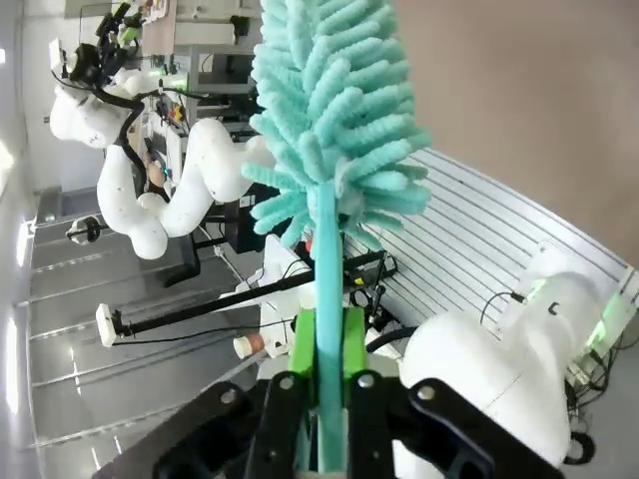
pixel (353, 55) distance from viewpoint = 0.15 m.
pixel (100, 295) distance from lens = 3.50 m.
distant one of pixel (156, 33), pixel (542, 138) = Pixel (156, 33).
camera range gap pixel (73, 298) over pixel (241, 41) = 0.50 m.
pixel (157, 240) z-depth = 0.98 m.
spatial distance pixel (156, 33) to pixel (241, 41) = 1.02 m.
